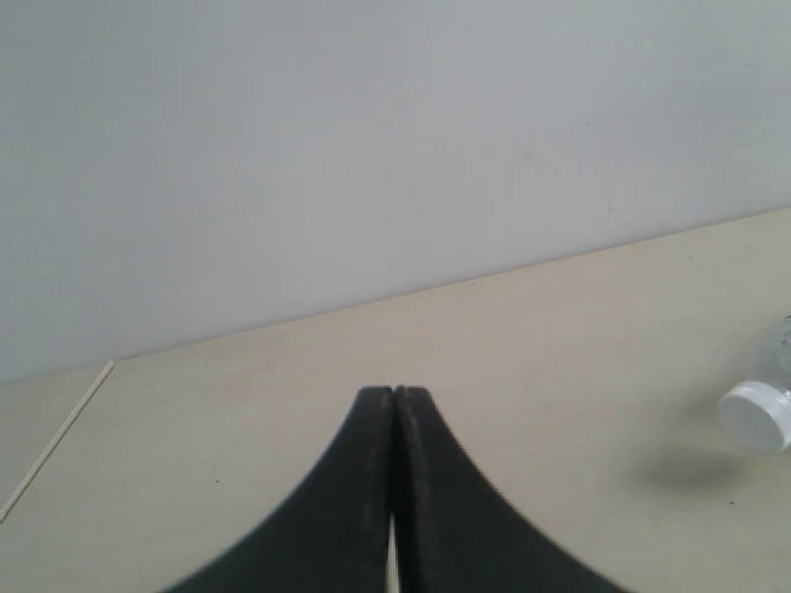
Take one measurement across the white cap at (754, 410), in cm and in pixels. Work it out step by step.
True span ≈ 3.7 cm
Opposite edges: (754, 382), (754, 450)
Span in the image = 450 - 382 = 68 px
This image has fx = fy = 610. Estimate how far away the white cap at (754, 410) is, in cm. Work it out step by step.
Depth = focal length × true span / span in the image = 610 × 3.7 / 68 = 33.2 cm
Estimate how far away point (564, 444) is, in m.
0.415
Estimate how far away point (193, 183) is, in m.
0.623
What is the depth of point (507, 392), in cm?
48.3
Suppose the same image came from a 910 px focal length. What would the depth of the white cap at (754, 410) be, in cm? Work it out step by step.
Depth = focal length × true span / span in the image = 910 × 3.7 / 68 = 49.5 cm
